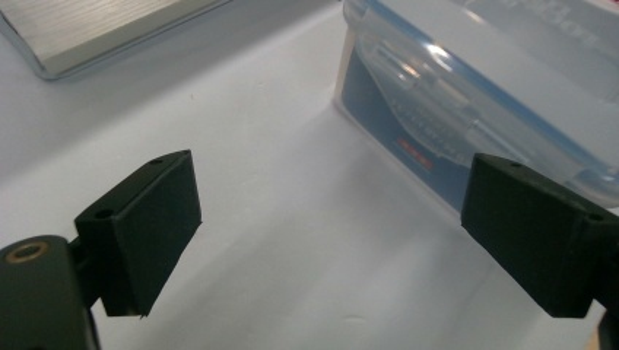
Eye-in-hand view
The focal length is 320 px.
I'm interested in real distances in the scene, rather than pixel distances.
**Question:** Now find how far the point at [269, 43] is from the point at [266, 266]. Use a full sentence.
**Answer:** The actual distance between the point at [266, 266] and the point at [269, 43] is close to 134 mm.

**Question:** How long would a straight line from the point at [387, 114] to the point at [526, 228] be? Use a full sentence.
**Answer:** Measured point to point, the point at [387, 114] and the point at [526, 228] are 82 mm apart.

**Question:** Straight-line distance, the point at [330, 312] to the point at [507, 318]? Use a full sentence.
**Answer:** A string stretched from the point at [330, 312] to the point at [507, 318] would measure 75 mm.

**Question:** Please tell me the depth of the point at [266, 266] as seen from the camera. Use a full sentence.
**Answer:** The point at [266, 266] sits 133 mm from the camera.

